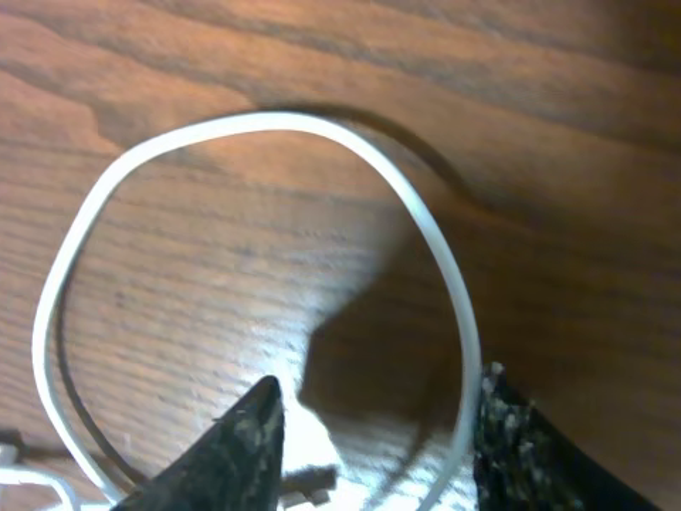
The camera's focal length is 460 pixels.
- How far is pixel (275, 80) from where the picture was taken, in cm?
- ~10.6 centimeters.
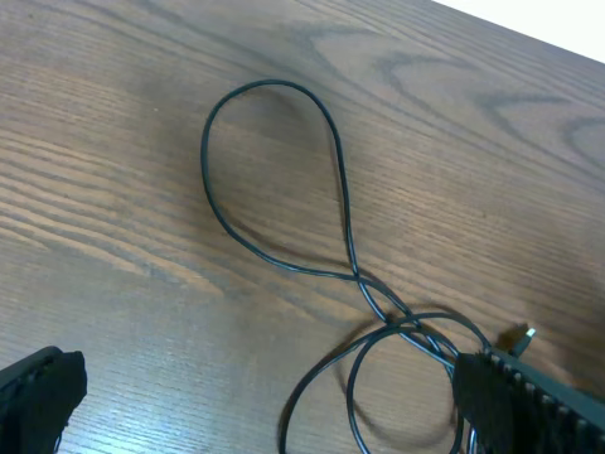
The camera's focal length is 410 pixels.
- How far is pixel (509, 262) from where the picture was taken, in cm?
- ~38.4 centimeters.
